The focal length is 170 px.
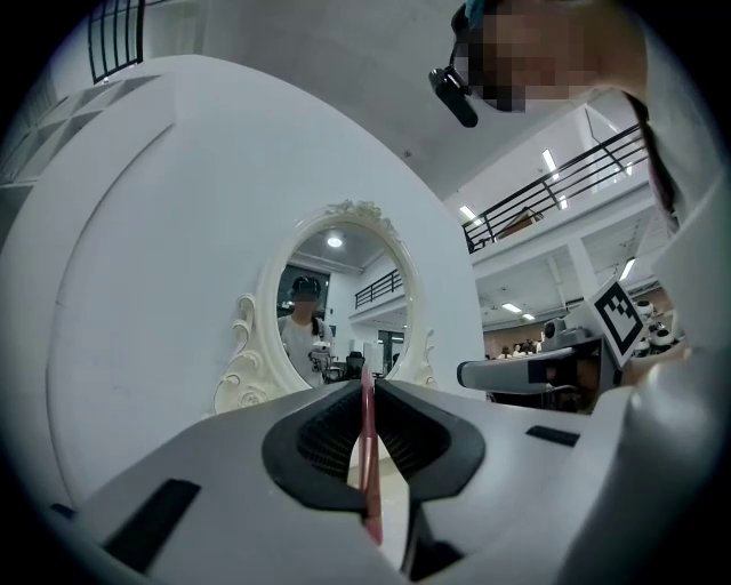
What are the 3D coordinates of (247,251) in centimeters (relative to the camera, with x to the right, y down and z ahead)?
(-31.7, -11.4, 40.6)

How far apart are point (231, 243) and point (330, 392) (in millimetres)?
495

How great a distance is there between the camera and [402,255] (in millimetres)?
642

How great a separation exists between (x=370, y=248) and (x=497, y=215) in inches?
136.22

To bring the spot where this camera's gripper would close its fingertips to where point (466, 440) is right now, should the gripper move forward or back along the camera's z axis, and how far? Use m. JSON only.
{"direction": "back", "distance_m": 0.067}

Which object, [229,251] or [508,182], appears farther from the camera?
[508,182]

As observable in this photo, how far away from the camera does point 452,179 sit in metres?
3.445

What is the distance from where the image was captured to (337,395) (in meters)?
0.087

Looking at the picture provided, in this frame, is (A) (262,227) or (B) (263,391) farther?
(A) (262,227)

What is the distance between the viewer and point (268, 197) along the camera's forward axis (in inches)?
18.80

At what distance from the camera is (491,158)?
105.20 inches

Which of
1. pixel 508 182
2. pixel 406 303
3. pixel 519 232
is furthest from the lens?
pixel 508 182

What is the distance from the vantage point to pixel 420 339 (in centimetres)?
57.3

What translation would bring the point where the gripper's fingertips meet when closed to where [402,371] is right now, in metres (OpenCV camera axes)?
(0.111, 0.193, 0.400)

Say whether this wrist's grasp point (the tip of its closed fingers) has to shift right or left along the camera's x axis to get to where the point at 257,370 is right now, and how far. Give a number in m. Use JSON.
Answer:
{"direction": "left", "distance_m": 0.240}

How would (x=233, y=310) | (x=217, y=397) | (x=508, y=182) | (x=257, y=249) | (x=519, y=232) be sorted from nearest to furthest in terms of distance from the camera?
1. (x=217, y=397)
2. (x=233, y=310)
3. (x=257, y=249)
4. (x=519, y=232)
5. (x=508, y=182)

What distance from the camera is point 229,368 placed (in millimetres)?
295

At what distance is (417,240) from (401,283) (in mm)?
279

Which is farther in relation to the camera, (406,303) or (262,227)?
(406,303)

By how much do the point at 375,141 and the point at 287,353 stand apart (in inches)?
52.82

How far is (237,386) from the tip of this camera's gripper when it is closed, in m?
0.364

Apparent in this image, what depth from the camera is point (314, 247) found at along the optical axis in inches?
20.55

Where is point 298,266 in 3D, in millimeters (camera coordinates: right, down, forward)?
(-197, -81, 490)

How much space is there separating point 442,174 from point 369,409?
4.817 metres

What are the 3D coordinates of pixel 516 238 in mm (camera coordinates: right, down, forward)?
(2348, -863, 2083)

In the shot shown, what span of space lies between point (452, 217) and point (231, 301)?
1468mm

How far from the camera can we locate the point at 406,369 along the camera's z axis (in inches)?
20.22
